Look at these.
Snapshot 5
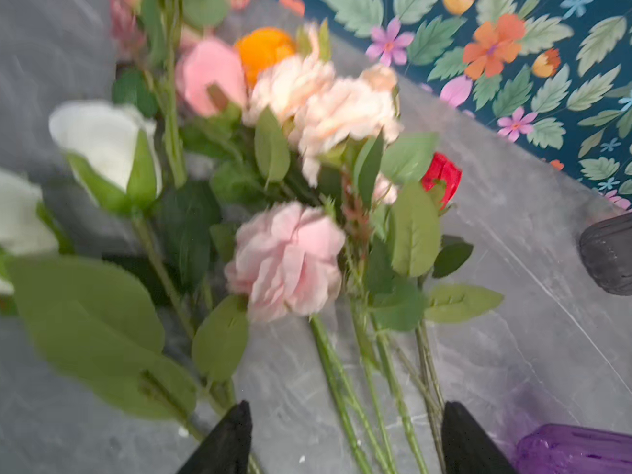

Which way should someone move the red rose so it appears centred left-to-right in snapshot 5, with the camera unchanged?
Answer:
left
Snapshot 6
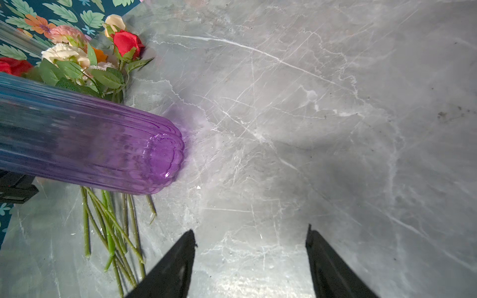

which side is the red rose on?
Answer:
left
